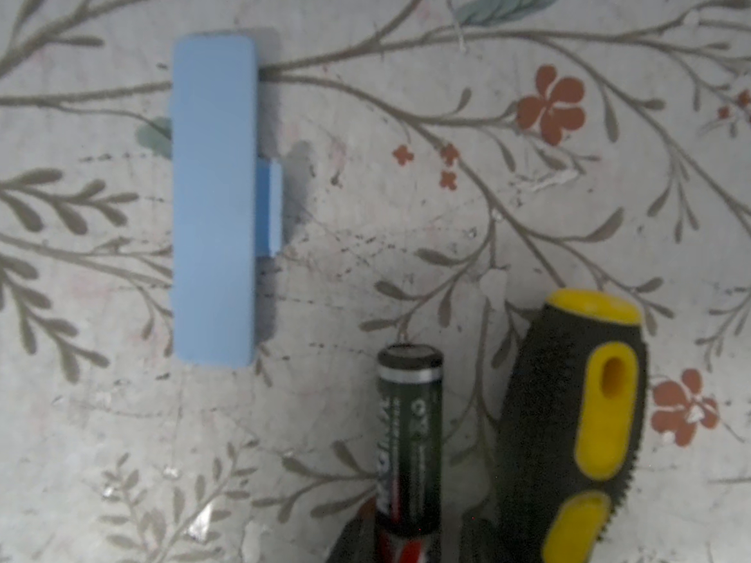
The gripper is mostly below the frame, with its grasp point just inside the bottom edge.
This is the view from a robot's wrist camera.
Only counting the approach direction, the blue battery cover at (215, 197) is forward of the fingertip plane by 1.9 cm.
Measured at the fingertips, my distance to the black-and-yellow screwdriver is 4.0 cm.
To grasp the blue battery cover, the jaws have to slide left.
The vertical component of the blue battery cover's offset from the gripper axis, in the wrist image, is 6.6 cm up.
